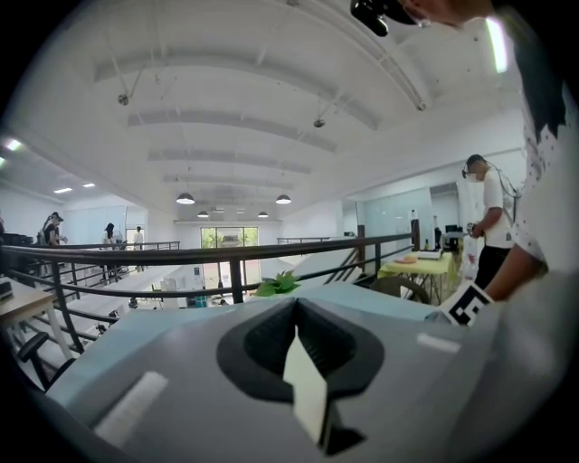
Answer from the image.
### Camera-to-spot at column 181, row 216 range?
5.28 meters from the camera.

### Ranking the spot at column 395, row 285 and the spot at column 281, row 127 by distance from the camera, which comes out farther?
The spot at column 281, row 127 is deeper.

### Tell me how far into the scene the spot at column 235, row 159 sits, measured from the camera.
It's about 4.04 meters away.

